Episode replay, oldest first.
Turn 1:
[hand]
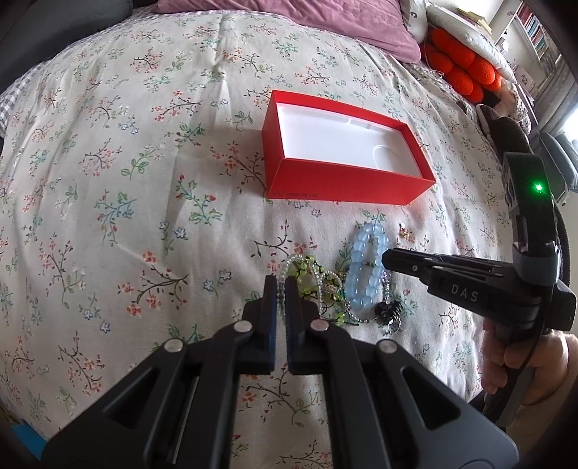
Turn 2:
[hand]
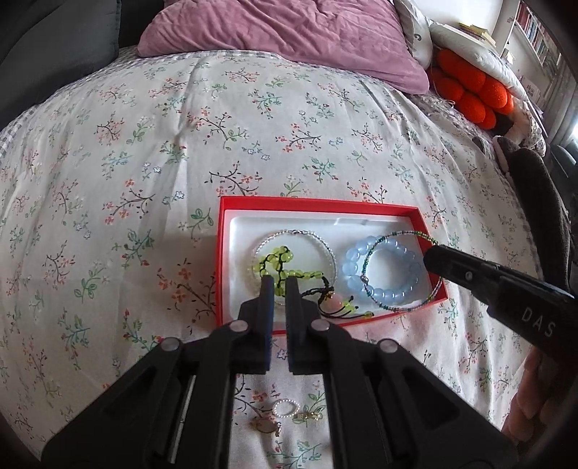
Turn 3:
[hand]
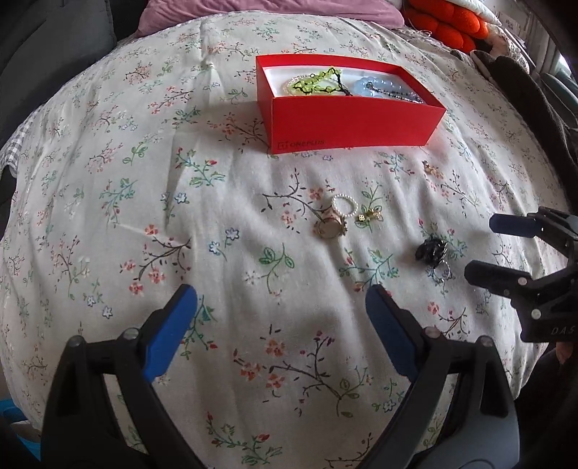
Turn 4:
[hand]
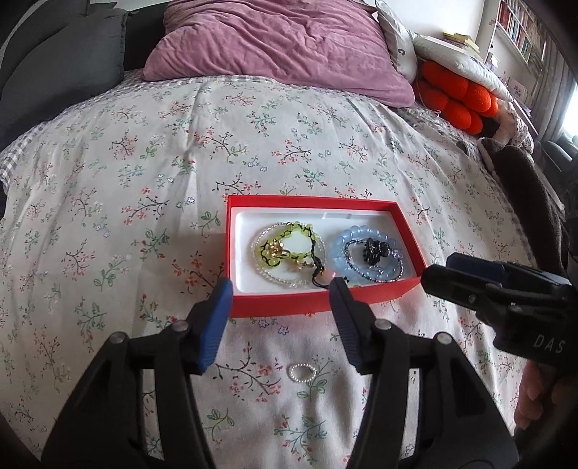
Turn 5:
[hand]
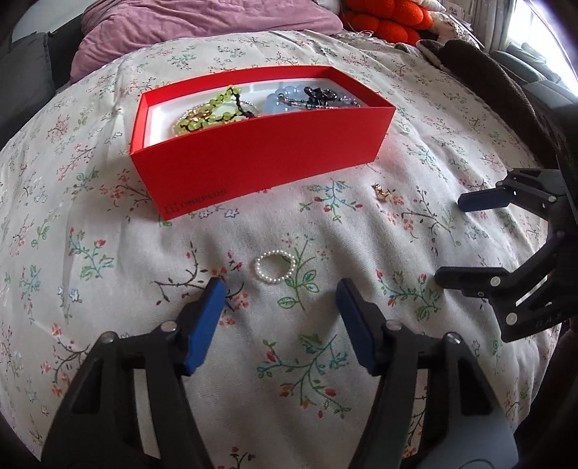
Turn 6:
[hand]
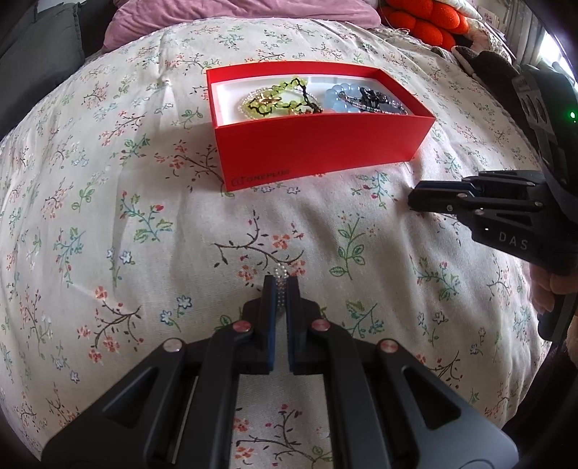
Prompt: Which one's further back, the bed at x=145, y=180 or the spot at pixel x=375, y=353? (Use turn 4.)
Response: bed at x=145, y=180

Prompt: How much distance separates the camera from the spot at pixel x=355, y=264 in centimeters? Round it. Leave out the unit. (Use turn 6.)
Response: 13

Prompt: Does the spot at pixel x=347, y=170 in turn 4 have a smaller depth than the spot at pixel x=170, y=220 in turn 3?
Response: no

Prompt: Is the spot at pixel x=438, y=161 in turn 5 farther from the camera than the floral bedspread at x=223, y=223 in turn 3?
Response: yes

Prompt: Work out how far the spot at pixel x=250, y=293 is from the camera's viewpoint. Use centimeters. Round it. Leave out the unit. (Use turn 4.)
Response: 16

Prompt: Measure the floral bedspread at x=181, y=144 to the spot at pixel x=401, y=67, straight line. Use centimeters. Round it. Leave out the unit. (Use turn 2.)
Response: 61

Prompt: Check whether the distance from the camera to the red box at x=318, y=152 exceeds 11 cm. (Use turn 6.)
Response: yes

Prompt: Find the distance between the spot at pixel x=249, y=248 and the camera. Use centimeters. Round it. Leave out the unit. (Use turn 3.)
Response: 14

